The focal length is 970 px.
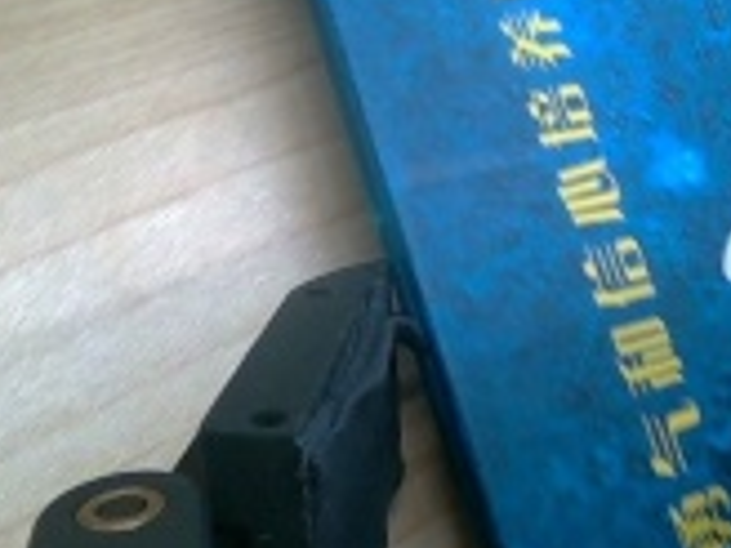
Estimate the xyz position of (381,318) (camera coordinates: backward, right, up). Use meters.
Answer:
(-0.089, 0.002, -0.004)

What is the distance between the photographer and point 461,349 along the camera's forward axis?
94 mm

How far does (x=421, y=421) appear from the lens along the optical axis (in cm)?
9.8

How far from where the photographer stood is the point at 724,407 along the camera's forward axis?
0.096 meters

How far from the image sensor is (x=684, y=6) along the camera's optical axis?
0.376ft

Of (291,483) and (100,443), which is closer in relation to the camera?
(291,483)

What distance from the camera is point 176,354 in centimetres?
10.9

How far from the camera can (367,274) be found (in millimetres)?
96

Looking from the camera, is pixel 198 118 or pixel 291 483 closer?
pixel 291 483

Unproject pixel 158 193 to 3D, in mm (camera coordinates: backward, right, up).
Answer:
(-114, -22, 9)

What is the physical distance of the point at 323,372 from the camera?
3.05 inches

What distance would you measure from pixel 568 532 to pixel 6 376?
5.9cm

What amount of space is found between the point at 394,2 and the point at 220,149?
0.027 m

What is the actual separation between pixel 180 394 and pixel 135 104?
0.034 m

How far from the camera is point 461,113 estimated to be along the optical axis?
4.02 inches

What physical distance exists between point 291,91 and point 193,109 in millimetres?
12

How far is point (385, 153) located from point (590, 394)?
32 mm

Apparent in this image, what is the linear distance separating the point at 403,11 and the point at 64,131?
0.040 metres

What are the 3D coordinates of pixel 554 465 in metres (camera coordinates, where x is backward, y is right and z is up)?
(-0.092, 0.019, -0.019)

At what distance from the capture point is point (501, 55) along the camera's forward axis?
0.105 m
